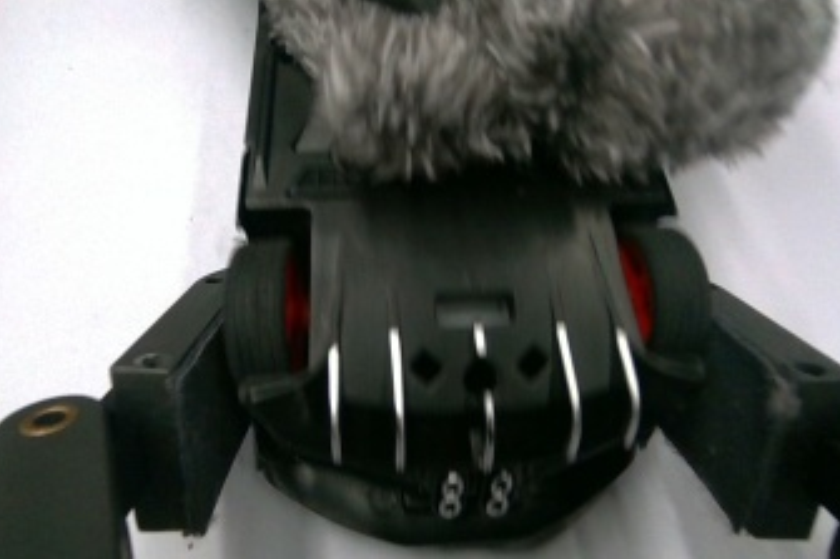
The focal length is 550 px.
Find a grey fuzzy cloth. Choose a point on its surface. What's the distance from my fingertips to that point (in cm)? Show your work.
Where the fingertips would meet: at (438, 289), depth ~ 11.2 cm
Grey fuzzy cloth: at (608, 66), depth ~ 6.6 cm
Forward = object depth - fingertip depth = 6.6 - 11.2 = -4.6 cm
Right of the fingertips ~ 1.7 cm
Down from the fingertips ~ -3.0 cm
Distance = sqrt(forward**2 + right**2 + down**2) = sqrt((-4.6)**2 + 1.7**2 + (-3.0)**2) = 5.7 cm
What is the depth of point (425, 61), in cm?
6.2
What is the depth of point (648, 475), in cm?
9.7
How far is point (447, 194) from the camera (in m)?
0.074
